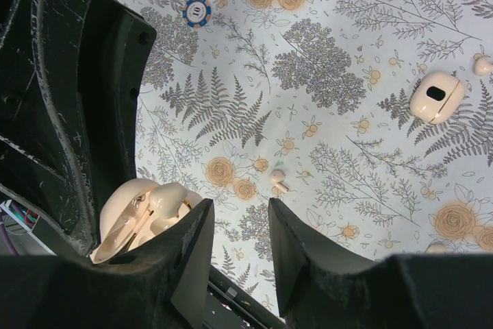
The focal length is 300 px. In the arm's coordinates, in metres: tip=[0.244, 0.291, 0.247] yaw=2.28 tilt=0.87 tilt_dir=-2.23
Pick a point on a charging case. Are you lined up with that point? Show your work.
Charging case: at (439, 92)
Going straight down, the gripper lands at: (286, 176)
Offset right in the image ≈ 0.169 m
Offset up in the image ≈ 0.094 m
Image right, in the arm's axes = (cos(yaw), sin(yaw)) = (cos(2.28), sin(2.28)) = (-0.651, 0.759)
Image up, in the arm's axes = (-sin(yaw), cos(yaw)) = (-0.759, -0.651)
Move = offset right * image right + offset up * image up = 0.169 * (-0.651, 0.759) + 0.094 * (-0.759, -0.651) = (-0.181, 0.067) m
New position = tip + move = (0.244, 0.291) + (-0.181, 0.067) = (0.063, 0.358) m
Distance to move = sqrt((-0.181)^2 + 0.067^2) = 0.193 m
Lined up (within 0.02 m)? 0.193 >= 0.02, so no
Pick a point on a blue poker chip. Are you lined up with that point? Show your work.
Blue poker chip: at (194, 20)
Going straight down, the gripper lands at: (286, 176)
Offset right in the image ≈ -0.123 m
Offset up in the image ≈ 0.211 m
Image right, in the arm's axes = (cos(yaw), sin(yaw)) = (cos(2.28), sin(2.28)) = (-0.651, 0.759)
Image up, in the arm's axes = (-sin(yaw), cos(yaw)) = (-0.759, -0.651)
Move = offset right * image right + offset up * image up = -0.123 * (-0.651, 0.759) + 0.211 * (-0.759, -0.651) = (-0.080, -0.231) m
New position = tip + move = (0.244, 0.291) + (-0.080, -0.231) = (0.164, 0.060) m
Distance to move = sqrt((-0.080)^2 + (-0.231)^2) = 0.244 m
Lined up (within 0.02 m)? 0.244 >= 0.02, so no
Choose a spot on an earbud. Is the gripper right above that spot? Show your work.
Earbud: at (484, 68)
Going straight down, the gripper lands at: (286, 176)
Offset right in the image ≈ 0.217 m
Offset up in the image ≈ 0.121 m
Image right, in the arm's axes = (cos(yaw), sin(yaw)) = (cos(2.28), sin(2.28)) = (-0.651, 0.759)
Image up, in the arm's axes = (-sin(yaw), cos(yaw)) = (-0.759, -0.651)
Move = offset right * image right + offset up * image up = 0.217 * (-0.651, 0.759) + 0.121 * (-0.759, -0.651) = (-0.233, 0.086) m
New position = tip + move = (0.244, 0.291) + (-0.233, 0.086) = (0.011, 0.377) m
Distance to move = sqrt((-0.233)^2 + 0.086^2) = 0.248 m
Lined up (within 0.02 m)? 0.248 >= 0.02, so no
